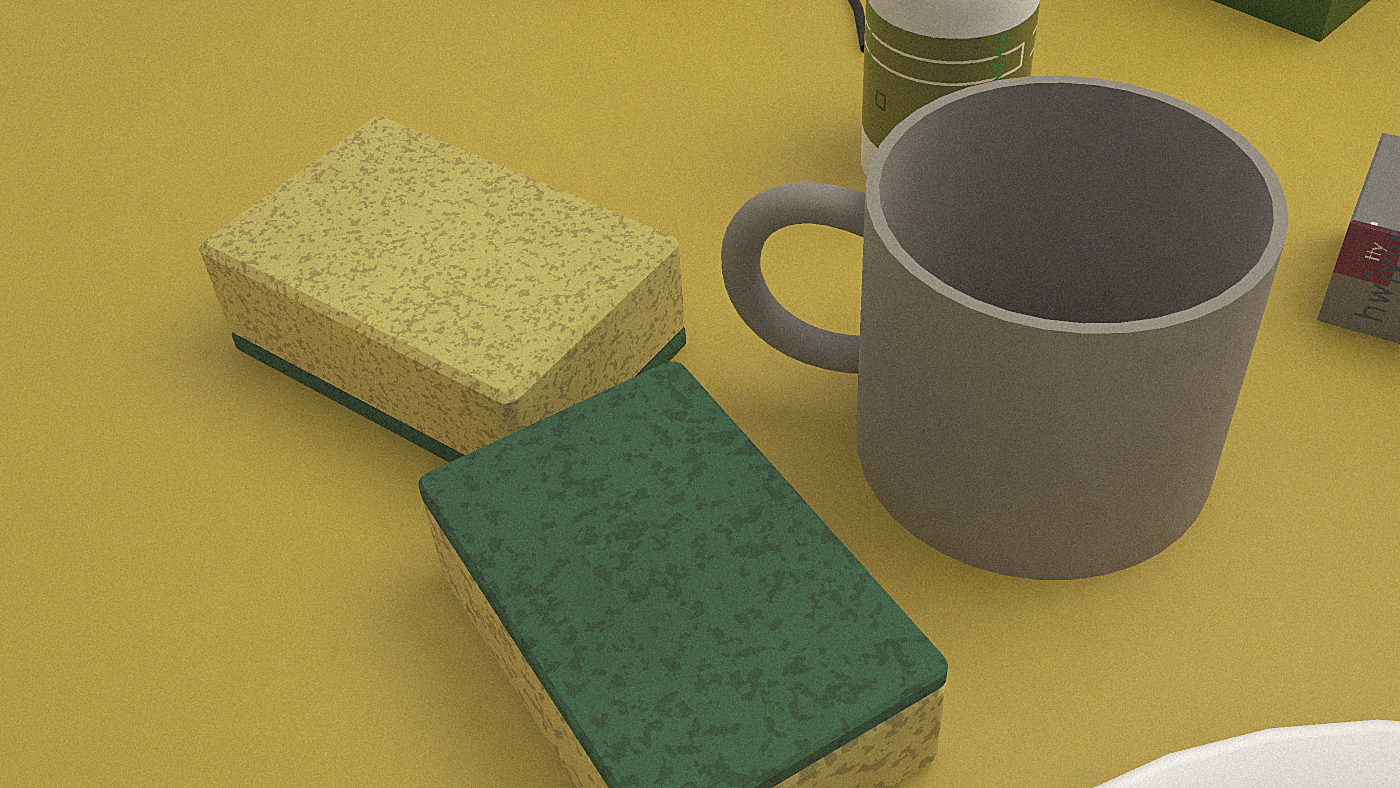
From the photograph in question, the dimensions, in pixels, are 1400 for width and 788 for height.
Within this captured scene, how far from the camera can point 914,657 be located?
0.299 metres

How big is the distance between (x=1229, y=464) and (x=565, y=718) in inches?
7.29

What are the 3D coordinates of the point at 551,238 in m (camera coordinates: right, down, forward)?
(-0.039, -0.041, 0.392)

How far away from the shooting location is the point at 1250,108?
1.579 feet

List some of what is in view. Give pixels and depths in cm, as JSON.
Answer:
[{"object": "sponge", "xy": [444, 289], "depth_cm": 38.0}]

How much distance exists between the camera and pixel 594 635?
307 mm

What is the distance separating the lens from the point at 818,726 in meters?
0.289

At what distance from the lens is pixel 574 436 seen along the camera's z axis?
34.6cm

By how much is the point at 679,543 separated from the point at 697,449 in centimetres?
2.8

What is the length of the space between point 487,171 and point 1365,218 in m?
0.233

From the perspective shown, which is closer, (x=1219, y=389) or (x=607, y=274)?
(x=1219, y=389)

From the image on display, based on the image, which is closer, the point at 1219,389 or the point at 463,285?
the point at 1219,389

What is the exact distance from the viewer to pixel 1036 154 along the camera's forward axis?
37.3 centimetres

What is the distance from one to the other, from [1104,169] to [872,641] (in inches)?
5.62

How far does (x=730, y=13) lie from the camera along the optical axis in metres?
0.536

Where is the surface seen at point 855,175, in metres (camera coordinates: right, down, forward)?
(0.049, -0.068, 0.467)

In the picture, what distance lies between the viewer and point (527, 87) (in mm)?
510

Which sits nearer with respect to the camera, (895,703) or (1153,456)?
(895,703)
